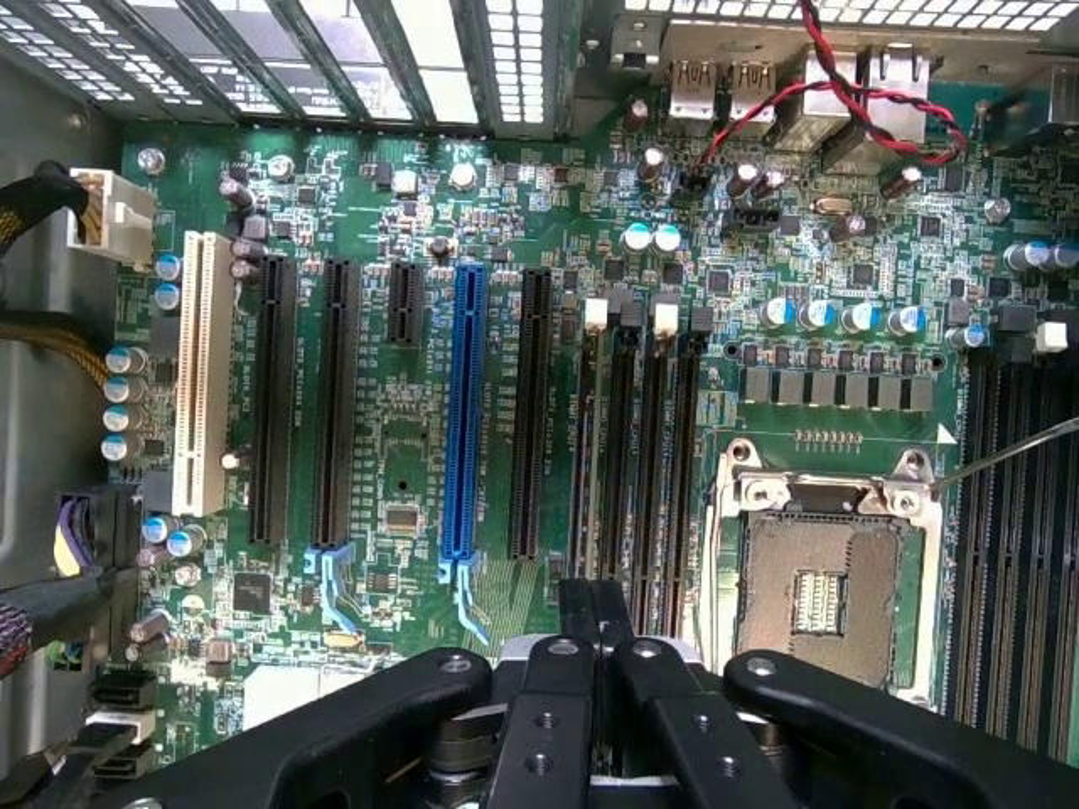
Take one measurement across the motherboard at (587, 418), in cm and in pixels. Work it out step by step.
Actual span ≈ 27.3 cm
Edges: (106, 446), (965, 397)
Apparent span = sqrt((965 - 106)^2 + (446 - 397)^2) = 860 px
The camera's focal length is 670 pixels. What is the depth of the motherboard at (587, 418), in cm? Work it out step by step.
Depth = focal length * actual span / apparent span = 670 * 27.3 / 860 = 21.3 cm
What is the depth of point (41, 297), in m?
0.20
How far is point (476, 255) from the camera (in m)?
0.21
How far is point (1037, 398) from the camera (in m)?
0.21
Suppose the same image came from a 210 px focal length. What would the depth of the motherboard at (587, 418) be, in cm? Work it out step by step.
Depth = focal length * actual span / apparent span = 210 * 27.3 / 860 = 6.7 cm
